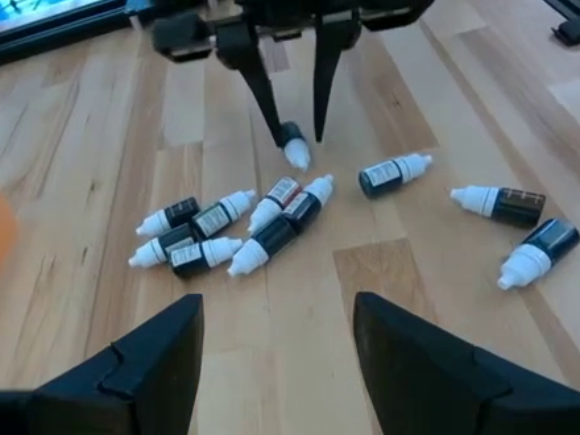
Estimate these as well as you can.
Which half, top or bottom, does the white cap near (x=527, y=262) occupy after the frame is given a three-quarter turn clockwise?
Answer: Top.
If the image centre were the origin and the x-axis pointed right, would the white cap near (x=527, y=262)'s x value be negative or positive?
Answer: Positive.
